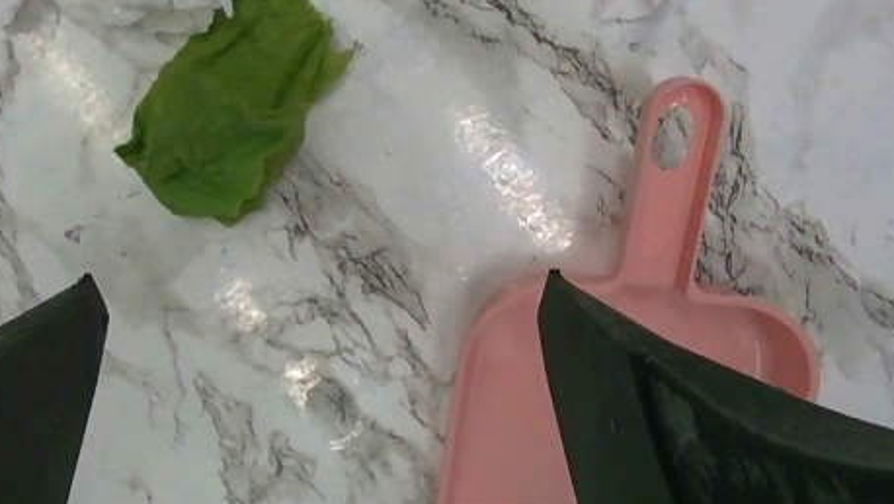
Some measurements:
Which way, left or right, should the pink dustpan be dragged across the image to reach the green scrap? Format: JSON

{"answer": "left"}

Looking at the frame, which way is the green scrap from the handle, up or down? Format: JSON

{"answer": "up"}

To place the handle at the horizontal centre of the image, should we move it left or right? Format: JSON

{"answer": "left"}

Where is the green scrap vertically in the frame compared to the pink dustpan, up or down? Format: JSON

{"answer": "up"}

